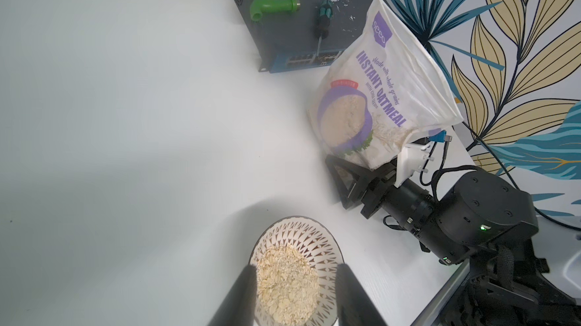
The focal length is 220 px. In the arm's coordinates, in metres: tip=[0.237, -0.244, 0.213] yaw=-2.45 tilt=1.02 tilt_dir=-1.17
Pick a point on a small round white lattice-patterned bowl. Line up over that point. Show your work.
Small round white lattice-patterned bowl: at (296, 231)
Going straight down, the gripper lands at: (220, 273)
Gap right in the image ≈ 0.078 m
Gap up in the image ≈ 0.043 m
Image right, in the arm's axes = (cos(yaw), sin(yaw)) = (cos(-2.45), sin(-2.45)) = (-0.770, -0.638)
Image up, in the arm's axes = (-sin(yaw), cos(yaw)) = (0.638, -0.770)
Move = gap right · image right + gap up · image up = 0.078 · (-0.770, -0.638) + 0.043 · (0.638, -0.770) = (-0.033, -0.083) m
Goal = tip + move = (0.237, -0.244) + (-0.033, -0.083) = (0.204, -0.327) m
Length of the move = √((-0.033)² + (-0.083)²) = 0.089 m
Already lined up (within 0.02 m)? 0.089 ≥ 0.02, so no
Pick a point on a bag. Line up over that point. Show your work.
Bag: at (384, 96)
Going straight down, the gripper lands at: (220, 273)
Gap right in the image ≈ 0.139 m
Gap up in the image ≈ 0.173 m
Image right, in the arm's axes = (cos(yaw), sin(yaw)) = (cos(-2.45), sin(-2.45)) = (-0.770, -0.638)
Image up, in the arm's axes = (-sin(yaw), cos(yaw)) = (0.638, -0.770)
Move = gap right · image right + gap up · image up = 0.139 · (-0.770, -0.638) + 0.173 · (0.638, -0.770) = (0.003, -0.222) m
Goal = tip + move = (0.237, -0.244) + (0.003, -0.222) = (0.240, -0.466) m
Length of the move = √(0.003² + (-0.222)²) = 0.222 m
Already lined up (within 0.02 m)? 0.222 ≥ 0.02, so no
